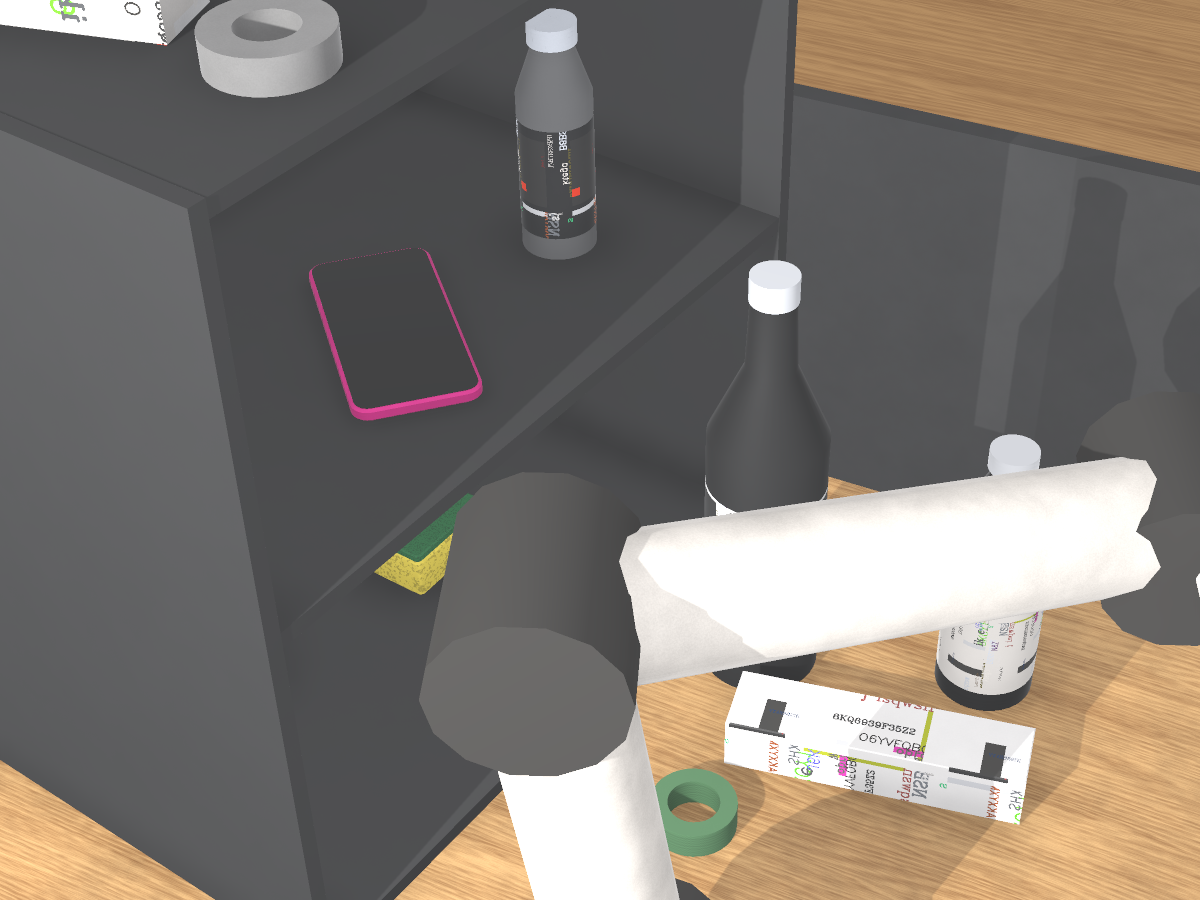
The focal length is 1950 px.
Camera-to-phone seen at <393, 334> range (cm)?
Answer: From the viewpoint of this photo, the phone seen at <393, 334> is 113.6 centimetres away.
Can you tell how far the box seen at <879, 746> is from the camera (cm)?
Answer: The camera sees the box seen at <879, 746> at a depth of 118.5 centimetres.
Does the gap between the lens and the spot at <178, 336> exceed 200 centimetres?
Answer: no
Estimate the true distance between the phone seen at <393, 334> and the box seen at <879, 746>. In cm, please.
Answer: The phone seen at <393, 334> and the box seen at <879, 746> are 38.4 centimetres apart.
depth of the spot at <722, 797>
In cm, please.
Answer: From the viewpoint of this photo, the spot at <722, 797> is 118.1 centimetres away.
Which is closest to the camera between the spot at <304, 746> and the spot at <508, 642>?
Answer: The spot at <304, 746> and the spot at <508, 642> differ in depth, and the closer of them is the spot at <508, 642>.
